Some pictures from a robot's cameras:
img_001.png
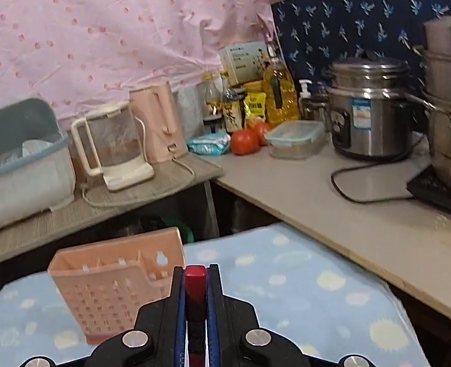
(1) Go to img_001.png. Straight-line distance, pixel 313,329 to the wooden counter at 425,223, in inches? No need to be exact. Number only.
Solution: 12
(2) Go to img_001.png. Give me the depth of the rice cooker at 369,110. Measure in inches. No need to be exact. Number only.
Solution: 28
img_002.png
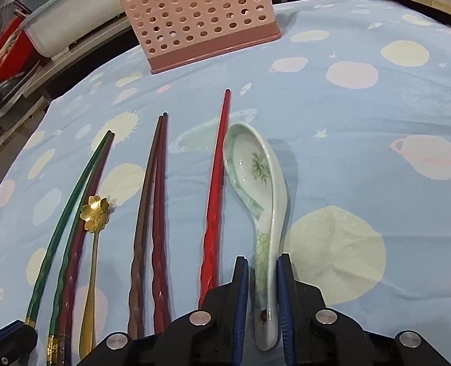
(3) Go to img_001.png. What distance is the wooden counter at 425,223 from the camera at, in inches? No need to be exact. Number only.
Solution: 20
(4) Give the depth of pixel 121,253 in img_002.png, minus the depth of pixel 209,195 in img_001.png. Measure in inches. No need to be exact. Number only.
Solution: -30
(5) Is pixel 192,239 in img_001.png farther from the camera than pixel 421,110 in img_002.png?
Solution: Yes
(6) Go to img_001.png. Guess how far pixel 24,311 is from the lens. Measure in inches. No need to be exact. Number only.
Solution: 19
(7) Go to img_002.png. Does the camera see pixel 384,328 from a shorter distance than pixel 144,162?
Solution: Yes
